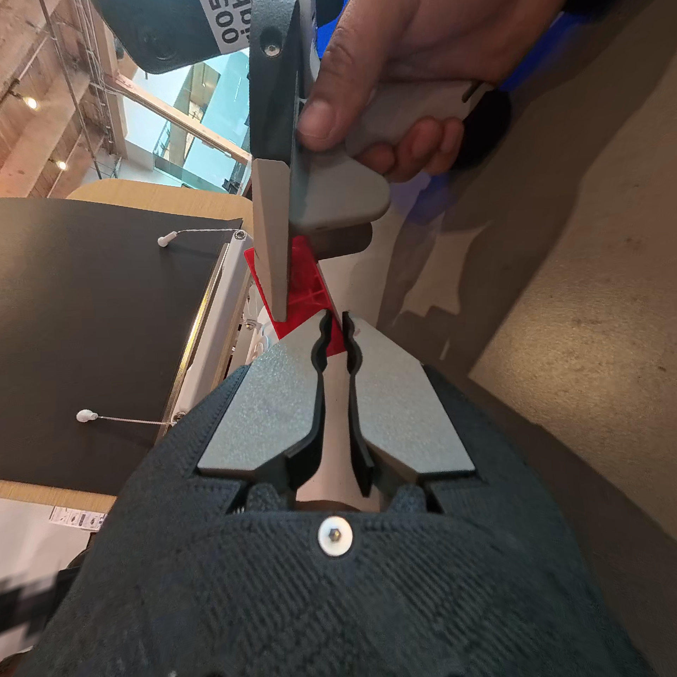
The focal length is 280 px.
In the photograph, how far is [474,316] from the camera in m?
0.135

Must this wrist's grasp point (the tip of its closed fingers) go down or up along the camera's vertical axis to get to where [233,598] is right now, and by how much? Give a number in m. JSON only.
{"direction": "down", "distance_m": 0.054}

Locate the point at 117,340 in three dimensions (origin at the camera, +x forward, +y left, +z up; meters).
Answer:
(0.271, 0.211, -0.002)

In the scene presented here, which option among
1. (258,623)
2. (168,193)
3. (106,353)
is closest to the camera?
(258,623)

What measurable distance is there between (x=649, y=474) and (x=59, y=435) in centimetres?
36.0

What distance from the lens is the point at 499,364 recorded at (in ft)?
0.387

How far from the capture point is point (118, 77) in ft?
14.691

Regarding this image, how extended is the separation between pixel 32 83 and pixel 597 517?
6493 mm

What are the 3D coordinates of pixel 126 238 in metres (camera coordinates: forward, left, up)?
(0.315, 0.235, 0.111)

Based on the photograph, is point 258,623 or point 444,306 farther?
point 444,306

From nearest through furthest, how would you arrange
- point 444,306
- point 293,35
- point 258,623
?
1. point 258,623
2. point 293,35
3. point 444,306

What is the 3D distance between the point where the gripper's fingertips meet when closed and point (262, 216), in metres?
0.059

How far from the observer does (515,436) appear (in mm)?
105

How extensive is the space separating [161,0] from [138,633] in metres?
0.223

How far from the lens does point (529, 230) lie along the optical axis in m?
0.125

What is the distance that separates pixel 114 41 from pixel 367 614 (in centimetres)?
678.3

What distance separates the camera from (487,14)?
118 millimetres

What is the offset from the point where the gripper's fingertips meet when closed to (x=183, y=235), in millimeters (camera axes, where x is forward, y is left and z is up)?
(167, 174, 101)

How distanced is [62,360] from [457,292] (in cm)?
34.0

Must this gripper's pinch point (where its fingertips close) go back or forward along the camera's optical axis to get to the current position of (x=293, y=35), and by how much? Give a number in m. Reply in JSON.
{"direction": "back", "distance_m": 0.049}

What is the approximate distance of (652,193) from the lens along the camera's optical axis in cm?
9.2

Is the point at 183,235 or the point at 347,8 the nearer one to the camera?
the point at 347,8

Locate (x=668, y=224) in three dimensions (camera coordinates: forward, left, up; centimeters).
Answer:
(8.6, -10.1, 3.5)

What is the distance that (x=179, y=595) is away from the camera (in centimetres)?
4.3

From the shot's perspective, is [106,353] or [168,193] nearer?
[106,353]

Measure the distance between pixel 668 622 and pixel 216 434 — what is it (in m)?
0.115

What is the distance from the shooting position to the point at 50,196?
191.13 inches
